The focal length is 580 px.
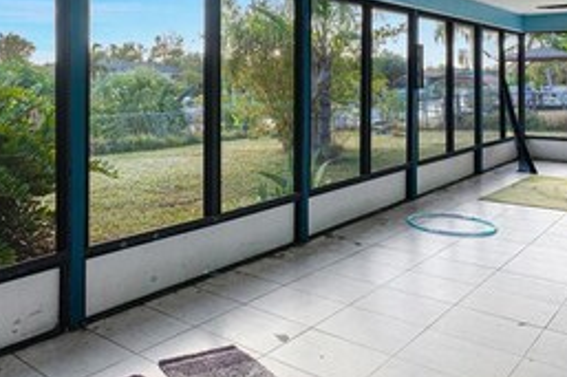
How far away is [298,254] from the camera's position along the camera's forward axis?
17.1 feet

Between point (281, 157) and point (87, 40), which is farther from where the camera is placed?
point (281, 157)

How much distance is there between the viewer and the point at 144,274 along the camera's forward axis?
12.8 feet

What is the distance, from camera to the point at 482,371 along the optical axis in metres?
3.48

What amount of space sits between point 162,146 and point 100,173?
0.74 meters

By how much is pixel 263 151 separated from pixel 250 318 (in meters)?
1.78

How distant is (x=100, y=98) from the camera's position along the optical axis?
11.7 feet

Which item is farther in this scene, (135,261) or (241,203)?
(241,203)

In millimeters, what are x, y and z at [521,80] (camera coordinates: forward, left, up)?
(11321, -4016, 2015)

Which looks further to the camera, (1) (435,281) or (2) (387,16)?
(2) (387,16)

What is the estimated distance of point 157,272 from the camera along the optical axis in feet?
13.1

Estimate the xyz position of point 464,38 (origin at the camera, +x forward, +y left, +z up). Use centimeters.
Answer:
(921, -257, 229)

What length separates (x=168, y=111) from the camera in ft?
14.1

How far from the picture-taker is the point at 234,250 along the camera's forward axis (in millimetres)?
4733

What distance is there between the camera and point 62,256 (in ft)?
10.9

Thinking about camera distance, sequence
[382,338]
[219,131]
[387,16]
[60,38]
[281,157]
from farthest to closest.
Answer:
[387,16], [281,157], [219,131], [382,338], [60,38]

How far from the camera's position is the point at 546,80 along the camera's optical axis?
37.3ft

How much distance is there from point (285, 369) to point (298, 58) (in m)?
2.86

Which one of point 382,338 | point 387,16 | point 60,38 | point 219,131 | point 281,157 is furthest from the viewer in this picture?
point 387,16

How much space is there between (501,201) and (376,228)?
7.60ft

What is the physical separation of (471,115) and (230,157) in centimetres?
586

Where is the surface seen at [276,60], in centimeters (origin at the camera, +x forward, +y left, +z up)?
(524, 8, 116)

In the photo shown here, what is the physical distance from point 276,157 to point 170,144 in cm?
131
